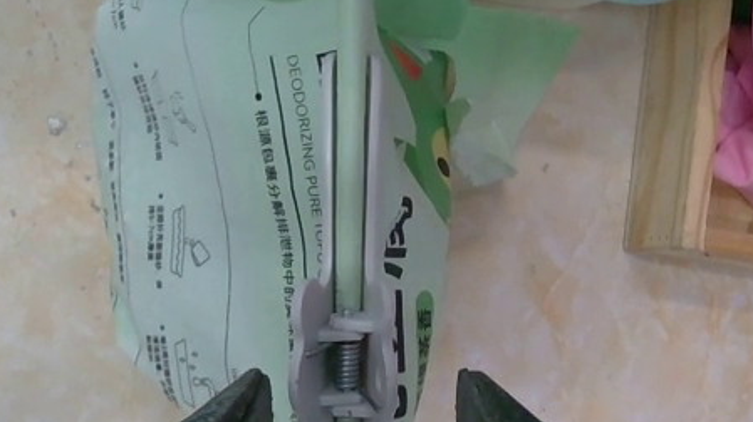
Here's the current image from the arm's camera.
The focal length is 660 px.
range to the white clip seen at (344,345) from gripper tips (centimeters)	1.3
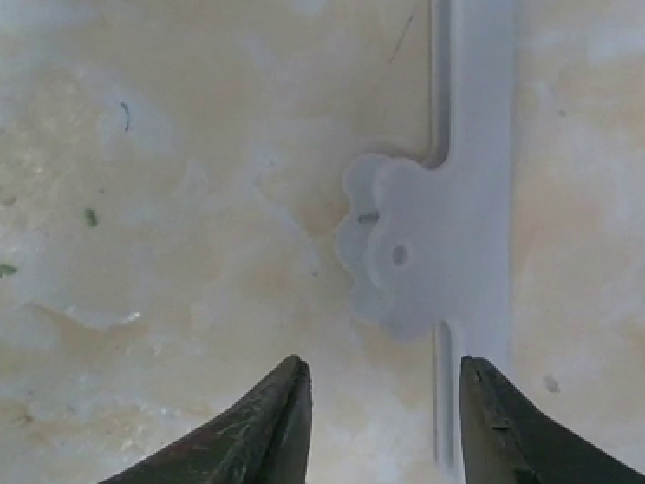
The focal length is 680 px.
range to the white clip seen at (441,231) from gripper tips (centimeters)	4.3
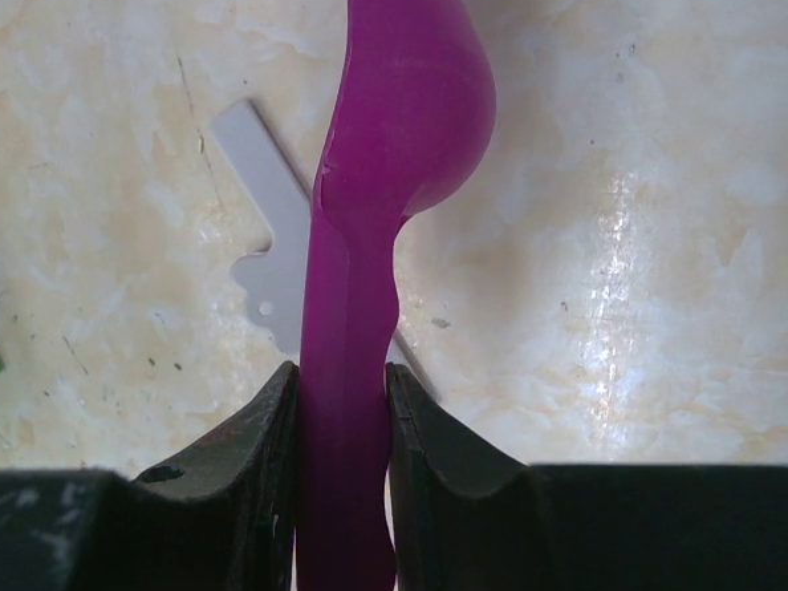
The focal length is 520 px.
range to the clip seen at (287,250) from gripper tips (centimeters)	8.0
